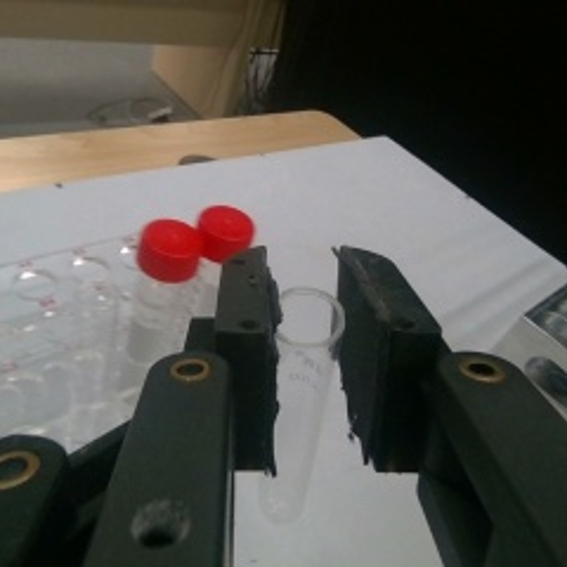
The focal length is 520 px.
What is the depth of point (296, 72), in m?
1.446
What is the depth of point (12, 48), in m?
2.100
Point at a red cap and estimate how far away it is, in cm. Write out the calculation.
Position in the image: (223, 220)
Edge pixels: (201, 233), (253, 233)
Span in pixels = 253 − 201 = 52 px
Real span ≈ 1.8 cm
Distance from the camera = focal length × real span ÷ span in pixels = 520 × 1.8 ÷ 52 = 18.0 cm
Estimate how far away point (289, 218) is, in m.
0.429
